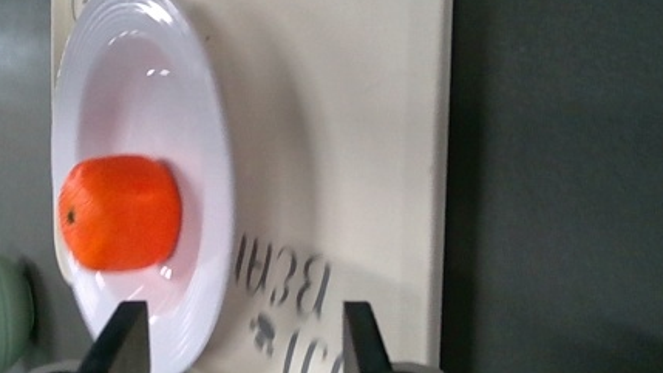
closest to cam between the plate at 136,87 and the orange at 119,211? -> The orange.
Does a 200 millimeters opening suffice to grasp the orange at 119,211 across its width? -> Yes.
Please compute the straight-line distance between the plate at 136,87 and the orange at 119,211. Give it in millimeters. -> 96 millimeters.
